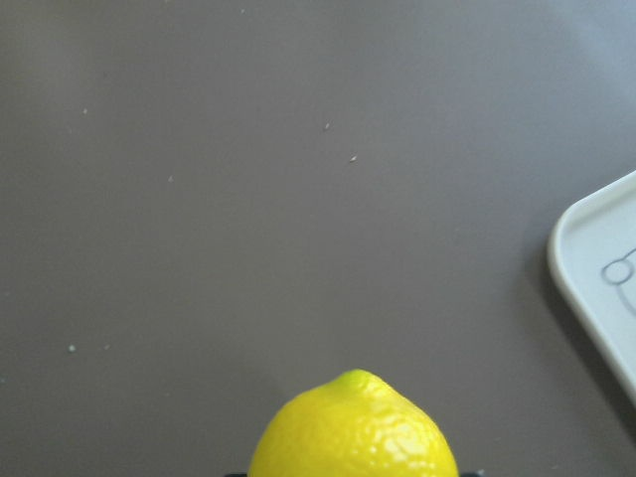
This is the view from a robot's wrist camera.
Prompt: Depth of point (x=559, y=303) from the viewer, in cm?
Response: ~24.2cm

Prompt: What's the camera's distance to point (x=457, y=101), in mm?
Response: ~284mm

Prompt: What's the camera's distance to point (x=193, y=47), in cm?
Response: ~29.0cm

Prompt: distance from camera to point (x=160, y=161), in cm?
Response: ~26.1cm

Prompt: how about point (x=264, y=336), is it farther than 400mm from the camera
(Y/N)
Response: N

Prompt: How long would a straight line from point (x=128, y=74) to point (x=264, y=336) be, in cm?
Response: ~18.0cm

